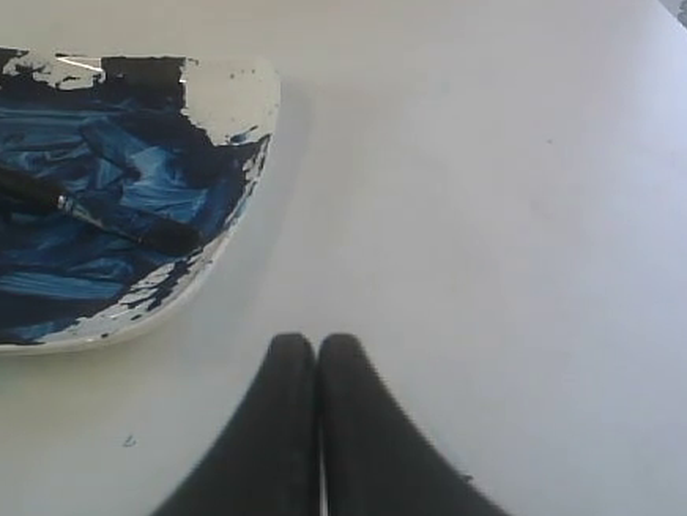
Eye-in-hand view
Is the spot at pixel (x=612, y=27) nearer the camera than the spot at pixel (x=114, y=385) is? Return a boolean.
False
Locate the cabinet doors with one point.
No cabinet doors in view, so I can't say.
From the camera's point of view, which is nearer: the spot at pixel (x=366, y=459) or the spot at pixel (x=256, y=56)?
That would be the spot at pixel (x=366, y=459).
